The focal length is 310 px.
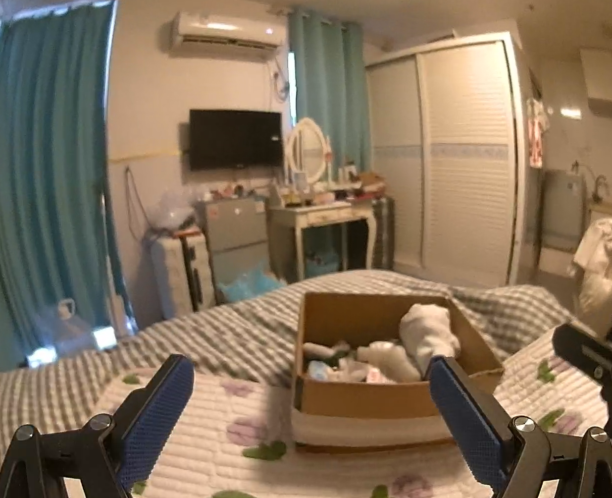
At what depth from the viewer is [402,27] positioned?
239.2 centimetres

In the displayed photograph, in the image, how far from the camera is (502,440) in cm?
5.7

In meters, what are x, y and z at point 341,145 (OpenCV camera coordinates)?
(0.308, -0.910, 2.582)

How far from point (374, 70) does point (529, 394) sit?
2981 millimetres

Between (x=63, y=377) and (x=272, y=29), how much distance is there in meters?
2.45

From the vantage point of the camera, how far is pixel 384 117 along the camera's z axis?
2.60m

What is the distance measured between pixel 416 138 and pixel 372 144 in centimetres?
50.4

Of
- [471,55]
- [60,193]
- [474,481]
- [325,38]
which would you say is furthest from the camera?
[325,38]

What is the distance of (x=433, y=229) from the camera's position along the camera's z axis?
241.8 centimetres

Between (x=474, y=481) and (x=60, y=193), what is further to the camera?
(x=60, y=193)

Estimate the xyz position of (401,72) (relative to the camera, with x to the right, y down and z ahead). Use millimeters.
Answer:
(840, -1594, 2309)

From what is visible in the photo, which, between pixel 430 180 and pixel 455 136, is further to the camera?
pixel 430 180

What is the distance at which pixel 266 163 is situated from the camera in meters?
2.21

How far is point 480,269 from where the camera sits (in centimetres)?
211.2

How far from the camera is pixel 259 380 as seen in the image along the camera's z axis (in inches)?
15.00

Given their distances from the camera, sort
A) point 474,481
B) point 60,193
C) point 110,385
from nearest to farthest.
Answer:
1. point 474,481
2. point 110,385
3. point 60,193

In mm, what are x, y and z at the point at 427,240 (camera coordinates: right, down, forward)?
(1038, -85, 2491)

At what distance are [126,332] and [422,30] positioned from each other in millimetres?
3674

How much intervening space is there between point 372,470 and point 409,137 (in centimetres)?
262.8

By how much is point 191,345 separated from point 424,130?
2.46 meters

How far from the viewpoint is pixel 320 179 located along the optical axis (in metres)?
2.51

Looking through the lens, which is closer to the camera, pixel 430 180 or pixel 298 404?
pixel 298 404

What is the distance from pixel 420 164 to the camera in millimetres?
2402
